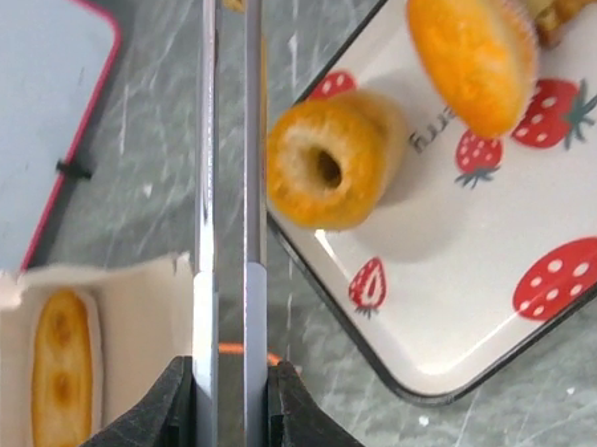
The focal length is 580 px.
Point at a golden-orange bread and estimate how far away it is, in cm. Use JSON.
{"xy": [471, 28], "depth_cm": 34.6}
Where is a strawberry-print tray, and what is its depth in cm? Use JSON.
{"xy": [518, 219], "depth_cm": 37.9}
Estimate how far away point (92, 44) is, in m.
0.621
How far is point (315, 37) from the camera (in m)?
0.490
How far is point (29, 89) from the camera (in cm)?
61.7
